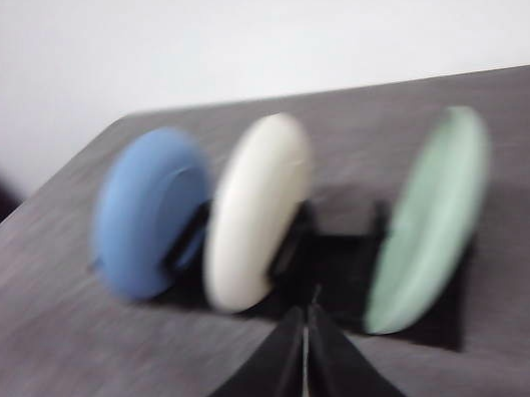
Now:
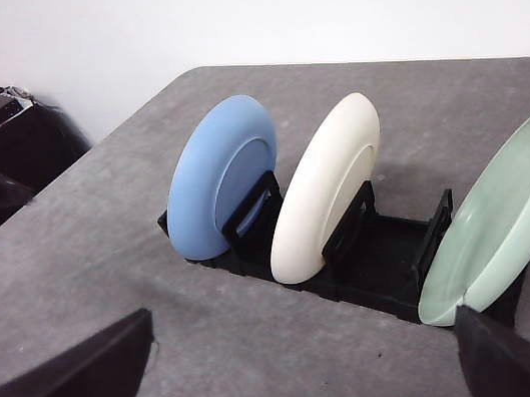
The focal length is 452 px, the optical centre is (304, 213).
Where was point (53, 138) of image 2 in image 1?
out of view
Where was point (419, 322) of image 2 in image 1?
[366, 333]
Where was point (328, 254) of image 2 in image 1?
[272, 275]
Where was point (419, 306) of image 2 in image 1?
[363, 316]
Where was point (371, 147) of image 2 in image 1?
[302, 165]
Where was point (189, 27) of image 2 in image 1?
[120, 73]
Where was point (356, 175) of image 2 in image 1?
[290, 194]
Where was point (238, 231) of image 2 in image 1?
[180, 264]
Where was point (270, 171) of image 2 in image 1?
[208, 202]
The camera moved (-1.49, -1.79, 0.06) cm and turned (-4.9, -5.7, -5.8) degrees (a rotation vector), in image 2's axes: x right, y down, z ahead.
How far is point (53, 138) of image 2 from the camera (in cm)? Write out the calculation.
In image 1: out of view, so can't triangulate
Estimated depth ~ 165.9 cm
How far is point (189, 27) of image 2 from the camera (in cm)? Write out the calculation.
In image 1: (120, 73)
Lens distortion: small
Corrected for the turn = (120, 73) rotated by (4.9, 5.7, 5.8) degrees = (182, 19)
Shift in y = 19 - 27 = -8 px, too small to triangulate
Estimated depth ~ 99.4 cm
